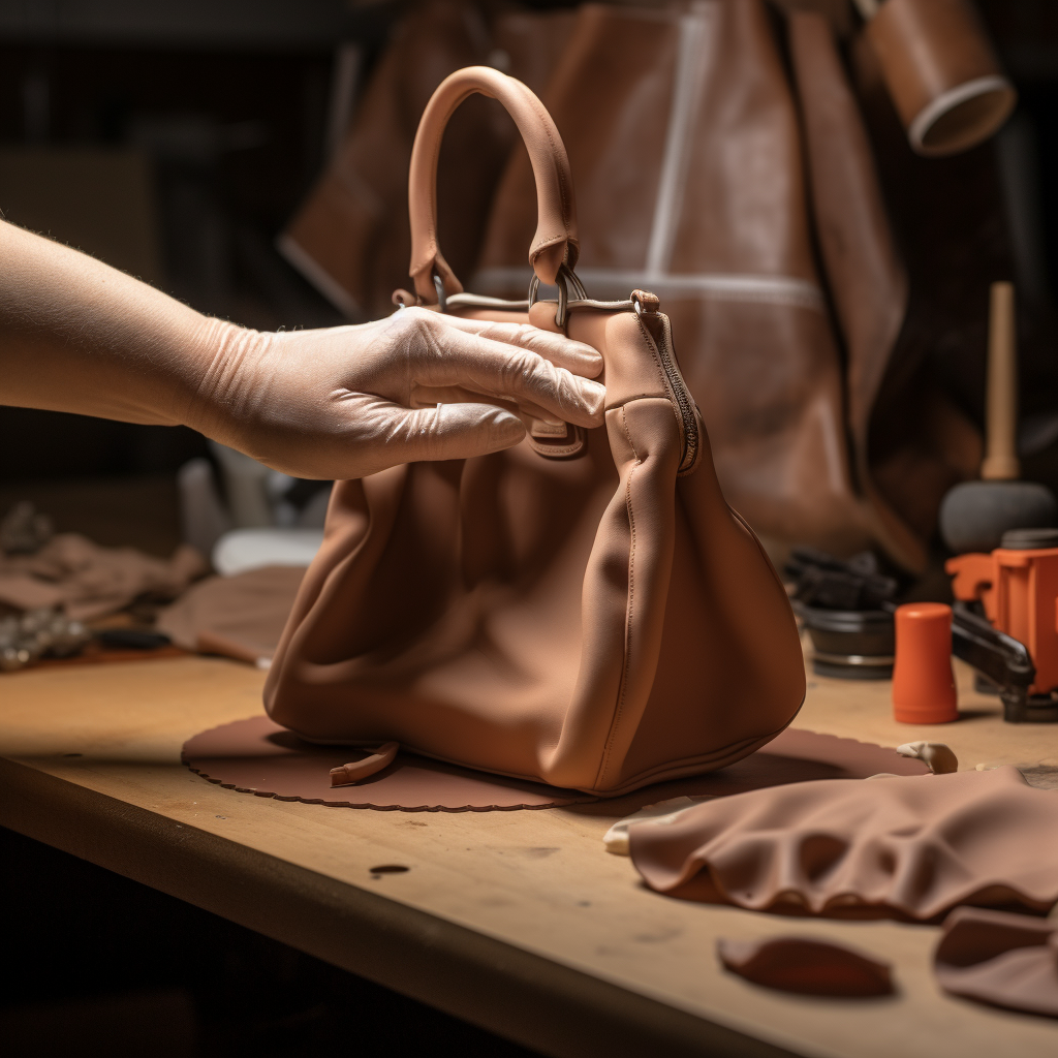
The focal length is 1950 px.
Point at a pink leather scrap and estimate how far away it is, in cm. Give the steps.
Position in the image: (807, 966)
Endpoints: (716, 952), (892, 978)
Apparent size = sqrt((892 - 716)**2 + (978 - 952)**2) = 178 px
Actual size ~ 6.5 cm
Distance from the camera = focal length * actual size / apparent size = 1950 * 6.5 / 178 = 71.2 cm
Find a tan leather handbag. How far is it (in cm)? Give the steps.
Position in the image: (545, 559)
Endpoints: (508, 78), (566, 786)
Apparent size = sqrt((566 - 508)**2 + (786 - 78)**2) = 710 px
Actual size ~ 34.1 cm
Distance from the camera = focal length * actual size / apparent size = 1950 * 34.1 / 710 = 93.7 cm
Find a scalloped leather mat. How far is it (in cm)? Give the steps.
Position in the image: (477, 790)
Endpoints: (186, 764), (927, 769)
Apparent size = sqrt((927 - 186)**2 + (769 - 764)**2) = 741 px
Actual size ~ 36.2 cm
Distance from the camera = focal length * actual size / apparent size = 1950 * 36.2 / 741 = 95.3 cm
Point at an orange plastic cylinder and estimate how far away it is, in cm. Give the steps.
Position in the image: (924, 664)
Endpoints: (923, 602), (925, 722)
Apparent size = sqrt((925 - 923)**2 + (722 - 602)**2) = 120 px
Actual size ~ 6.6 cm
Distance from the camera = focal length * actual size / apparent size = 1950 * 6.6 / 120 = 107.2 cm
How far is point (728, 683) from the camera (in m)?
0.937
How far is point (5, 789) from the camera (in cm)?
98.8
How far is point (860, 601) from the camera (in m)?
1.207
